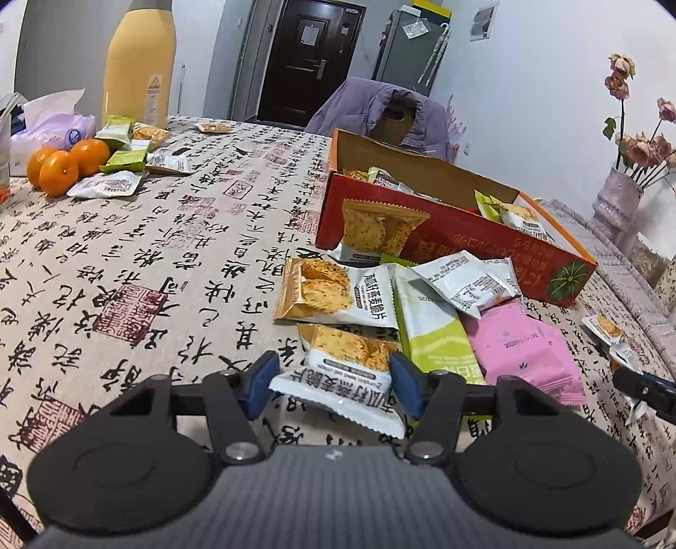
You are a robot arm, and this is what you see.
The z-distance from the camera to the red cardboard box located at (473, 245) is 26.8 cm.
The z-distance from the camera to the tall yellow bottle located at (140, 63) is 36.0 cm.
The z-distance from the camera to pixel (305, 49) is 360.9 cm.
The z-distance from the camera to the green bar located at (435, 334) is 19.0 cm.
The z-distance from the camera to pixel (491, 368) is 17.8 cm.
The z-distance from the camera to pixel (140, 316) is 16.7 cm.
